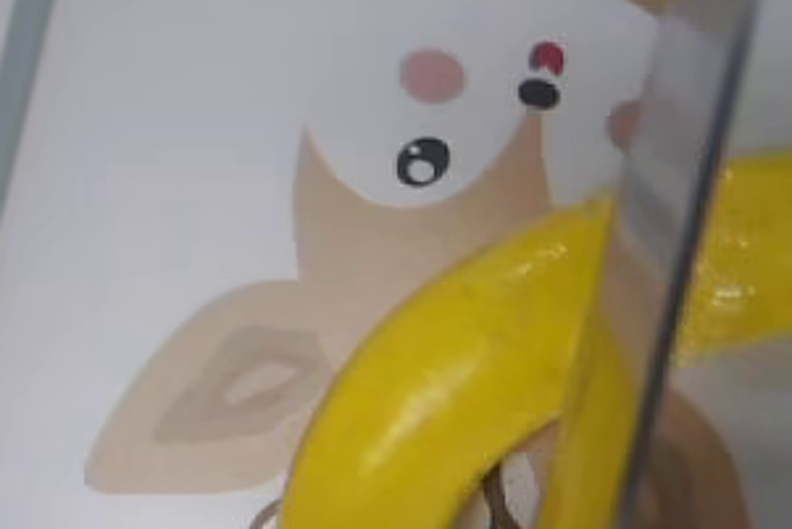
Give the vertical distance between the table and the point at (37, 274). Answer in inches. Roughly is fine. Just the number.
0
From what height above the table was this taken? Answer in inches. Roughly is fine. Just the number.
10
